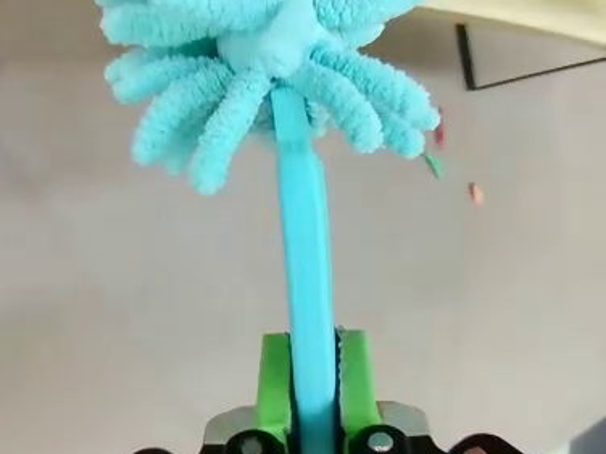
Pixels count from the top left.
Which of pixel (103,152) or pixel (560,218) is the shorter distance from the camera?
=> pixel (103,152)
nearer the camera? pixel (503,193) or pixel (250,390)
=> pixel (250,390)
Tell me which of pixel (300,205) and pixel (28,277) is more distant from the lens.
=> pixel (28,277)
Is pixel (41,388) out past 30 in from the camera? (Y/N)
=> N
